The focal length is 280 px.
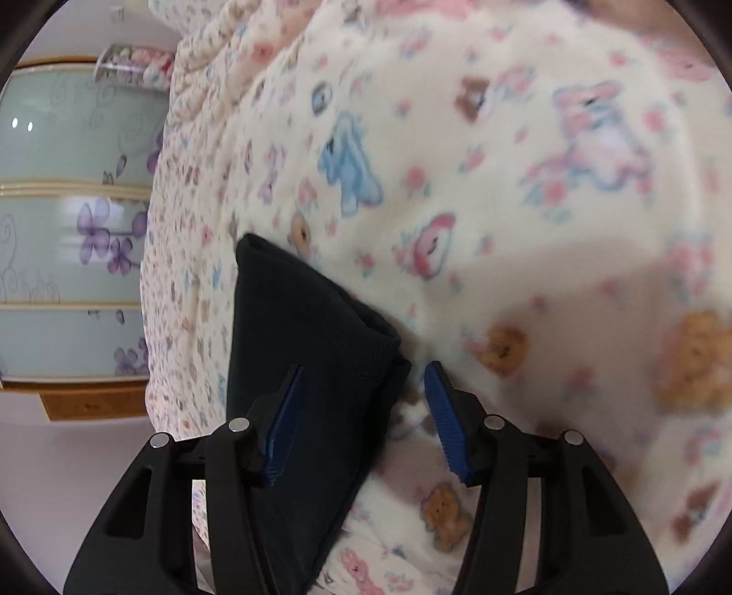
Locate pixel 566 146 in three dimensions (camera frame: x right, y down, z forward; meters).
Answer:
(0.061, -0.046, 0.060)

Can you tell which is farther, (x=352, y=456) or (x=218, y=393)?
(x=218, y=393)

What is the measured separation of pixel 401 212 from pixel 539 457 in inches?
3.87

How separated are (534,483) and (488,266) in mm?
87

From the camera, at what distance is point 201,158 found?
32.8 centimetres

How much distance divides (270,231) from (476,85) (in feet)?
0.50

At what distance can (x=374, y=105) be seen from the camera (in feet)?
0.33

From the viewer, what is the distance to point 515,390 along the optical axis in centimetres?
8.5

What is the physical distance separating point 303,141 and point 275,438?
15.2 centimetres

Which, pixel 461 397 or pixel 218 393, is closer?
pixel 461 397

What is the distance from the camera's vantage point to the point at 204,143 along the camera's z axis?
1.061 ft

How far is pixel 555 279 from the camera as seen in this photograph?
0.233ft

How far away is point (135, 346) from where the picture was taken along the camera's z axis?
1.74m

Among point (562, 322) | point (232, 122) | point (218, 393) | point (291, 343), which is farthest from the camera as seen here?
point (218, 393)

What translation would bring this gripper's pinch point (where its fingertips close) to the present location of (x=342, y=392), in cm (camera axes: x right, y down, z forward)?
(-1.2, 1.1, 0.6)

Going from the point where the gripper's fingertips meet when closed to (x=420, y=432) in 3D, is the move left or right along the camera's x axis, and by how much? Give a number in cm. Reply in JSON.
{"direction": "right", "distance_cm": 2.4}

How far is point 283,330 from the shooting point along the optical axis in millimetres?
161

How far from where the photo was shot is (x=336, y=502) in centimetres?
14.2

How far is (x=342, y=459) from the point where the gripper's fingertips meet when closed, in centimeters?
5.7

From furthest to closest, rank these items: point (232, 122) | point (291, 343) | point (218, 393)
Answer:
point (218, 393)
point (232, 122)
point (291, 343)

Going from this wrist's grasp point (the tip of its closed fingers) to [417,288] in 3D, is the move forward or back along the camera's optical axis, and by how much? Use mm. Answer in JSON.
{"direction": "back", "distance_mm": 22}

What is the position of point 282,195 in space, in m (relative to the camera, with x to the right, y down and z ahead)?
(-0.053, -0.065, 0.166)

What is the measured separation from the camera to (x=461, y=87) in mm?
80

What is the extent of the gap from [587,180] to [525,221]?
0.03m

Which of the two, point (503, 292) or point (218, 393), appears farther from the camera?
point (218, 393)

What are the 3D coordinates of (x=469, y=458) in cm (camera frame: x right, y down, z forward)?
(2.9, 4.6, 6.6)

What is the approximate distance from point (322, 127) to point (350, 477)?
19.5cm
